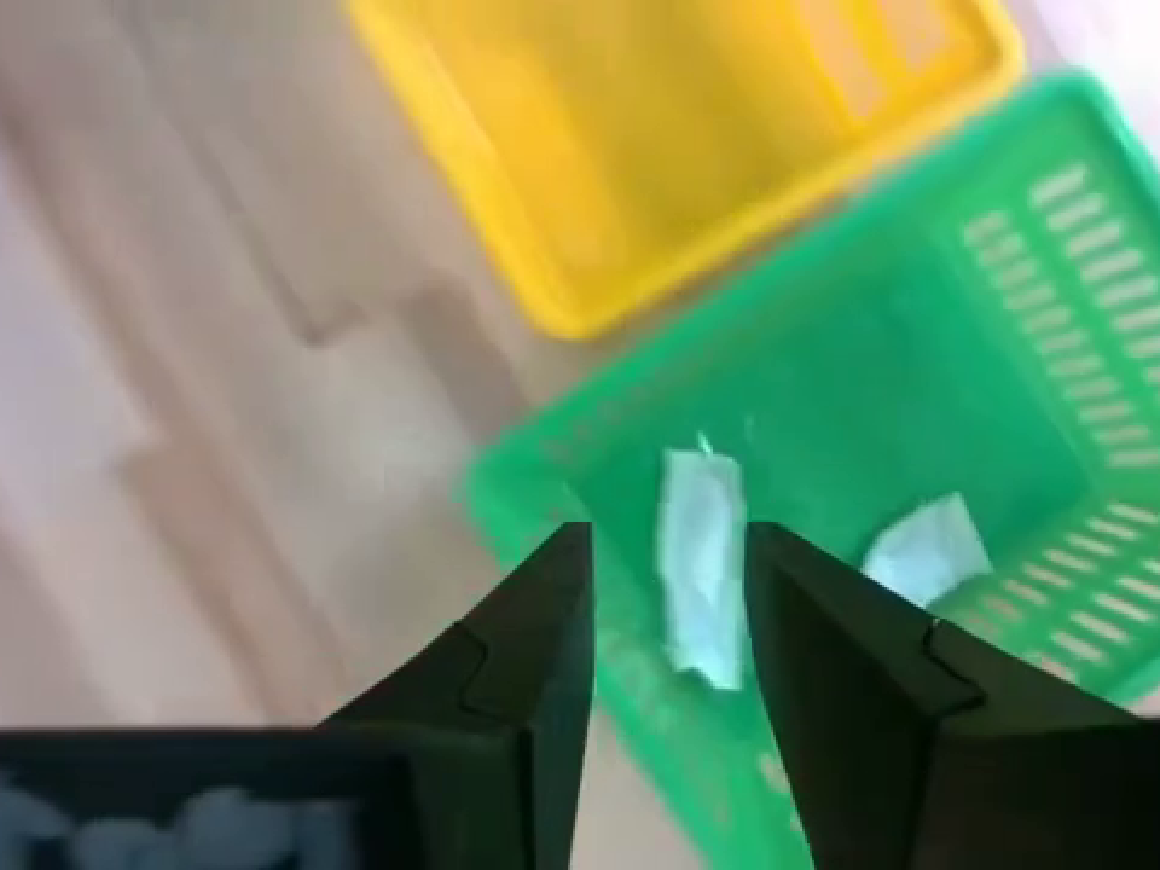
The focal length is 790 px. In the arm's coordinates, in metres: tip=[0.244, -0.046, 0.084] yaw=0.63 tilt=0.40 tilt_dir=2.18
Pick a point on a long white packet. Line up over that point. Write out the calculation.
Long white packet: at (699, 581)
Spot straight below the gripper: (650, 518)
Error right in the picture ≈ 0.012 m
Error up in the picture ≈ -0.016 m
Picture right, in the arm's axes = (cos(yaw), sin(yaw)) = (cos(0.63), sin(0.63)) = (0.808, 0.589)
Picture up, in the arm's axes = (-sin(yaw), cos(yaw)) = (-0.589, 0.808)
Move = error right × picture right + error up × picture up = 0.012 × (0.808, 0.589) + (-0.016) × (-0.589, 0.808) = (0.019, -0.006) m
Target = tip + move = (0.244, -0.046) + (0.019, -0.006) = (0.263, -0.052) m
Distance to move = √(0.019² + (-0.006)²) = 0.01992 m
Lined up before moving (within 0.02 m)? 0.01992 < 0.02, so yes
